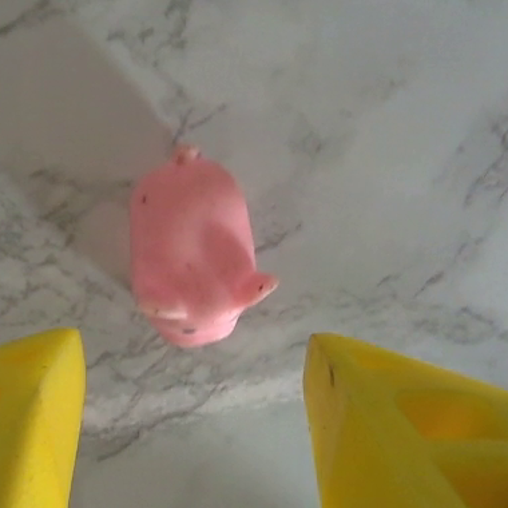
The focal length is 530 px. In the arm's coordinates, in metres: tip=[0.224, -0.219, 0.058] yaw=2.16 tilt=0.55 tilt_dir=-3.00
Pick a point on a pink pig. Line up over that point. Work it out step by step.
Pink pig: at (195, 277)
Where the gripper would land: (171, 324)
Gap right in the image ≈ 0.004 m
Gap up in the image ≈ 0.010 m
Image right, in the arm's axes = (cos(yaw), sin(yaw)) = (cos(2.16), sin(2.16)) = (-0.556, 0.831)
Image up, in the arm's axes = (-sin(yaw), cos(yaw)) = (-0.831, -0.556)
Move = gap right × image right + gap up × image up = 0.004 × (-0.556, 0.831) + 0.010 × (-0.831, -0.556) = (-0.011, -0.002) m
New position = tip + move = (0.224, -0.219) + (-0.011, -0.002) = (0.213, -0.221) m
Length of the move = √((-0.011)² + (-0.002)²) = 0.011 m
Lined up to begin with (within 0.02 m)? 0.011 < 0.02, so yes
